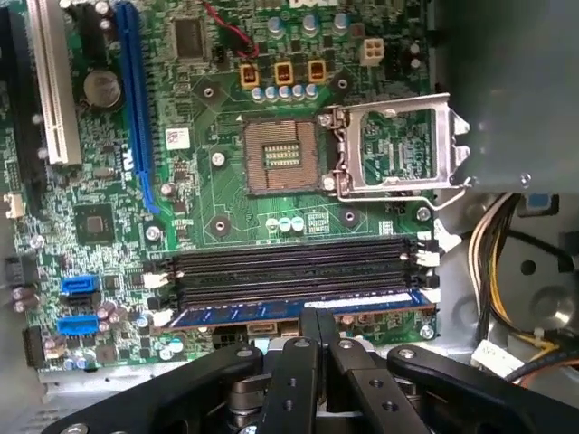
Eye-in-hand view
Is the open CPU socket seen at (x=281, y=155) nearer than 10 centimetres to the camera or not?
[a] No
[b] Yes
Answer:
a
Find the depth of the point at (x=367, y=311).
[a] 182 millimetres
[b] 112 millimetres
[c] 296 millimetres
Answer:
a
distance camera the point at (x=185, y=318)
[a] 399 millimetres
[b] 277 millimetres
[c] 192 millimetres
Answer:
c
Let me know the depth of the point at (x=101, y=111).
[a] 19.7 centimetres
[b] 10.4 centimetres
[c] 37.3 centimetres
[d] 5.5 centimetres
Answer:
a
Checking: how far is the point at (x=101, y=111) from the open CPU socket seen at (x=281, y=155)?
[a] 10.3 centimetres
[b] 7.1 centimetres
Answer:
a
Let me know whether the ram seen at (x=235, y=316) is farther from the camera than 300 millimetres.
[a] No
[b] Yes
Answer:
a
